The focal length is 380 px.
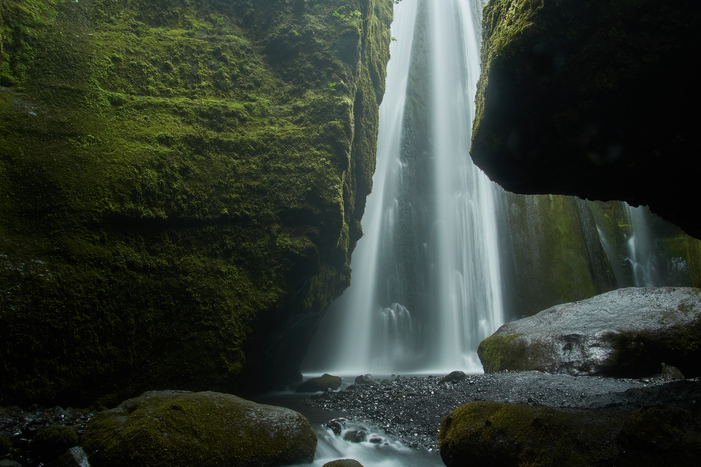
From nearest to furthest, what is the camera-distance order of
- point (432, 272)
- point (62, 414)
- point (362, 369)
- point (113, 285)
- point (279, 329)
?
point (62, 414) < point (113, 285) < point (279, 329) < point (362, 369) < point (432, 272)

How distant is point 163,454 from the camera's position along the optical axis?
4377 millimetres

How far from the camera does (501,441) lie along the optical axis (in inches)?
120

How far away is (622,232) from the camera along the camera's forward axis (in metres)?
19.6

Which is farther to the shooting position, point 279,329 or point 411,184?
point 411,184

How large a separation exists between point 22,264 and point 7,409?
1.93 meters

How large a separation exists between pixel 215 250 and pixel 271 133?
325 centimetres

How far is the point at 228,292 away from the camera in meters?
7.61

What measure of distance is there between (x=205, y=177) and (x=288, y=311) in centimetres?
357

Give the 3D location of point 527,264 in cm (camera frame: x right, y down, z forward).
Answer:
(924, 162, 1950)

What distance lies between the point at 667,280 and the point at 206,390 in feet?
66.1

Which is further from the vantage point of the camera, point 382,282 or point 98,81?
point 382,282

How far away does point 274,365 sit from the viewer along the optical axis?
35.1ft

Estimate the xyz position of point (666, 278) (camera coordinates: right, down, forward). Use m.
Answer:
(14.86, 2.12, 17.12)

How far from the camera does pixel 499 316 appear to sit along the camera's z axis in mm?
18610

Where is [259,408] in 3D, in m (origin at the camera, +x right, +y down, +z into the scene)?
(-1.28, 2.49, 5.40)

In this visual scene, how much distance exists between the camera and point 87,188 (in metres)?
6.62

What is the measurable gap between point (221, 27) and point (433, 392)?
10.4 m

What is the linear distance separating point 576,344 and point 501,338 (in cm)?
239

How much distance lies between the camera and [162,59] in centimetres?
894

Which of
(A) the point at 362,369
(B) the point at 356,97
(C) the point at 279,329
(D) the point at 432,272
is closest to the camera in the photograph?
(C) the point at 279,329

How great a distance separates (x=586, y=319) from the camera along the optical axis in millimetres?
9534

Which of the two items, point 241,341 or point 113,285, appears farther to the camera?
point 241,341
